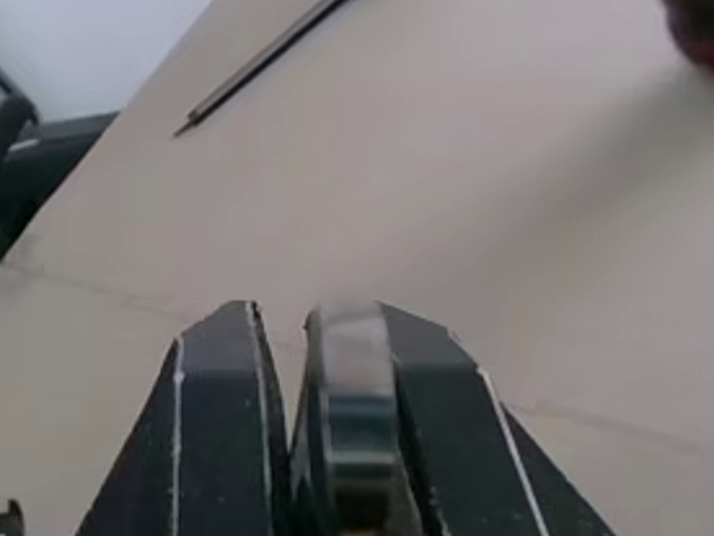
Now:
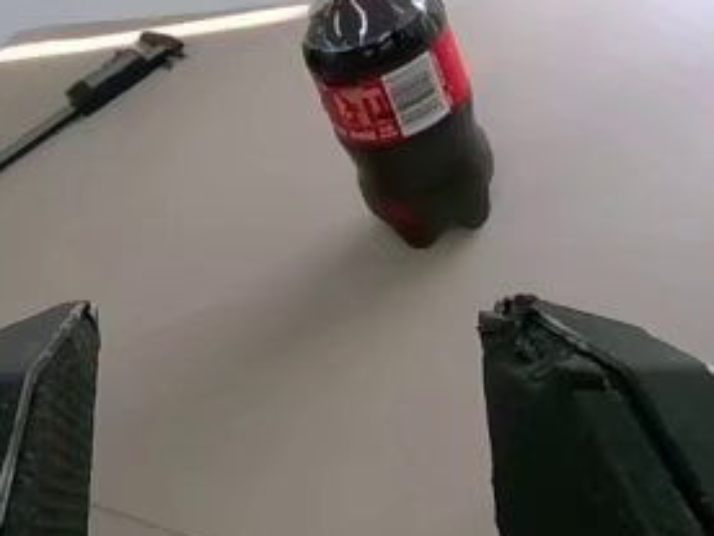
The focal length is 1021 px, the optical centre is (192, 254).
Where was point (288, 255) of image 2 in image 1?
[589, 111]
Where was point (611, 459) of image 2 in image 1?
on the gripper
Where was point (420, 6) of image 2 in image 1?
out of view
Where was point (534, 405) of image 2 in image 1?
on the gripper
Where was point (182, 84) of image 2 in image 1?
out of view
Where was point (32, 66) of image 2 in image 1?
out of view
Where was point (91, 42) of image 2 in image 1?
out of view
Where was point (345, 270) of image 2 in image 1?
[655, 121]
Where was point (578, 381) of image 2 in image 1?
on the gripper
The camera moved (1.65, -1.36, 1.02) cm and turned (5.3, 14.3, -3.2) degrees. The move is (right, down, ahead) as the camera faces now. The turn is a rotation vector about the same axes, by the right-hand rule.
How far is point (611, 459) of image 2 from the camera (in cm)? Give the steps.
In image 1: it moves with the camera, so can't triangulate
Estimated depth ~ 6.8 cm
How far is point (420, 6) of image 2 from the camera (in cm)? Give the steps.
In image 1: out of view, so can't triangulate
Estimated depth ~ 39.2 cm
